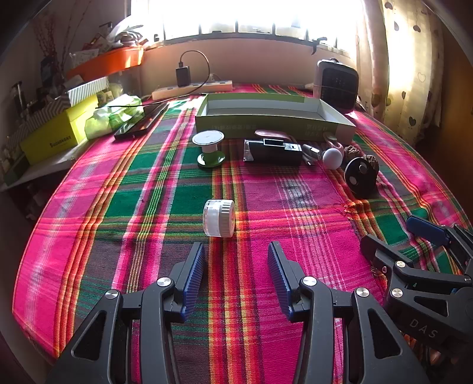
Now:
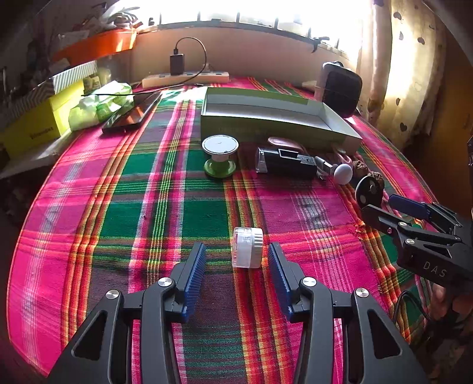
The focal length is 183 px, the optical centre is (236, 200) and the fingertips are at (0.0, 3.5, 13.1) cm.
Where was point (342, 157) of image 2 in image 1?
[332, 144]
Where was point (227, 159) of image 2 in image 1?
[215, 150]
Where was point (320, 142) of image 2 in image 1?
[313, 133]
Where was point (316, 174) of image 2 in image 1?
[303, 159]
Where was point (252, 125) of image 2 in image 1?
[243, 121]
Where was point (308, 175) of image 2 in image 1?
[295, 162]
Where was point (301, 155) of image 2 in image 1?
[288, 143]
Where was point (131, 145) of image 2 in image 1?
[139, 147]
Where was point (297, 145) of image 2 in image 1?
[286, 135]
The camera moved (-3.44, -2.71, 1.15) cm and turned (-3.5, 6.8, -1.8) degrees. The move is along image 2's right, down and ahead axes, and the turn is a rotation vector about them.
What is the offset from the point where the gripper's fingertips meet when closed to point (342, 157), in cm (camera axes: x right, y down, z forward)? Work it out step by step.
In image 1: (332, 144)
Lens distortion: too large to triangulate
Depth by eye ≈ 20.0 cm
Right of the camera ≈ 13.5 cm
Down from the camera ≈ -5.5 cm
From the fingertips = (right, down, depth) − fingertips = (13.5, -5.5, 20.0) − (0.0, 3.5, 13.1) = (13.5, -9.0, 6.9) cm
If I closed now, would that point be between the fingertips? no
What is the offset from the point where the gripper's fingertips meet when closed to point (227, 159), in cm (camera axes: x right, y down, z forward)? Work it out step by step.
In image 1: (215, 150)
Lens distortion: small
Corrected for the turn = (215, 150) rotated by (3.5, -6.8, 1.8) degrees = (194, 136)
Parallax in x = 194 − 227 = -33 px
Pixels from centre = 194 − 236 = -42 px
Depth = (focal length × move right − pixels from centre × move ahead) ÷ parallax = (183 × (-3.44) − (-42) × 1.15) ÷ (-33) = (-629.52 − (-48.3)) ÷ (-33) = -581.22 ÷ (-33) = 17.6 cm
Right of the camera ≈ -0.9 cm
Down from the camera ≈ -4.1 cm
From the fingertips = (right, down, depth) − fingertips = (-0.9, -4.1, 17.6) − (0.0, 3.5, 13.1) = (-0.9, -7.6, 4.5) cm
If I closed now, would that point be between the fingertips? no
